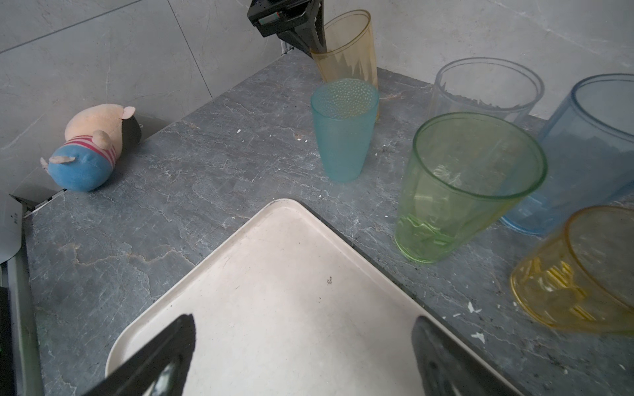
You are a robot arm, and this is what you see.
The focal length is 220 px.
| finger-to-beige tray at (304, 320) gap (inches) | 6.3 |
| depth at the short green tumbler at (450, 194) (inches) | 5.8 |
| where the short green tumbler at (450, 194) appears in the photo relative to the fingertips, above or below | above |
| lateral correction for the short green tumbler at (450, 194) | right |
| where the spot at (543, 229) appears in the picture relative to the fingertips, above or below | above |
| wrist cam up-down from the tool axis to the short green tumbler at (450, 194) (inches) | up by 1.0 |
